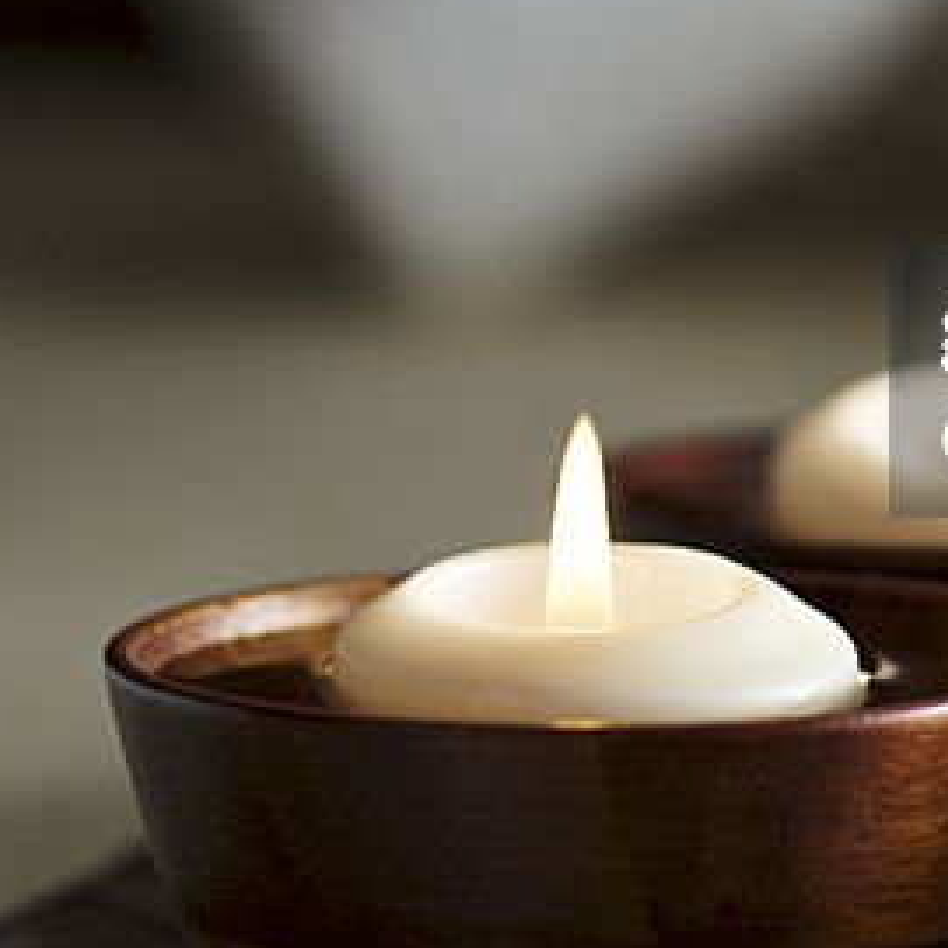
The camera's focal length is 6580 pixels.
Prompt: Along whichever side is longest, how long is the white floating candle at (589,634)? A rough figure will do.
Response: Approximately 4 cm.

Prompt: Estimate how far the white floating candle at (589,634) lies from the dark brown wooden bowl at (592,865) in the physical scene. A rough figure will do.
Response: Approximately 2 cm.

